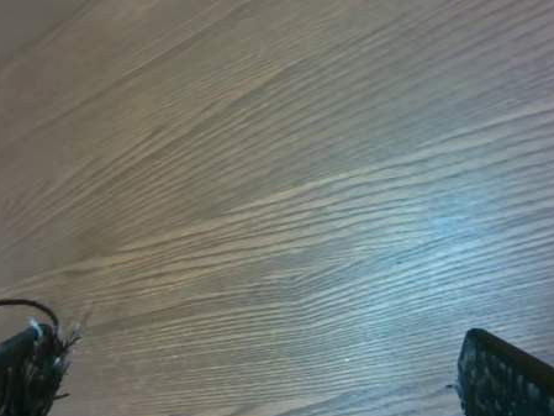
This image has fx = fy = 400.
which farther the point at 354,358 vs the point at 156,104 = point at 156,104
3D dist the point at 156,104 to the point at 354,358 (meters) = 0.330
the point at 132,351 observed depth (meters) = 0.378
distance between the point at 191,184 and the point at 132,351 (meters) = 0.168
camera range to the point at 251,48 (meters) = 0.400
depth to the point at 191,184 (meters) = 0.392
